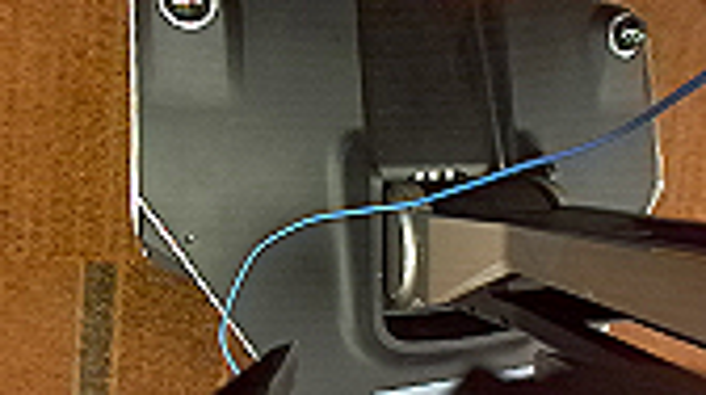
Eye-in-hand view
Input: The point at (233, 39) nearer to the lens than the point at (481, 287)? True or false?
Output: false
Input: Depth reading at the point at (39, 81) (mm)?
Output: 590mm
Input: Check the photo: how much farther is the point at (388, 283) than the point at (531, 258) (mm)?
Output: 133mm
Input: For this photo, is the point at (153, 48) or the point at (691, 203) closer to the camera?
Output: the point at (153, 48)
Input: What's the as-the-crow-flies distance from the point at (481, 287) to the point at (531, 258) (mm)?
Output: 57mm
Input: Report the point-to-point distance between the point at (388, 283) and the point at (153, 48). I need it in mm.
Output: 322mm
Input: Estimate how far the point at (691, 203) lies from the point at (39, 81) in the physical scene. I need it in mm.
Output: 1391mm
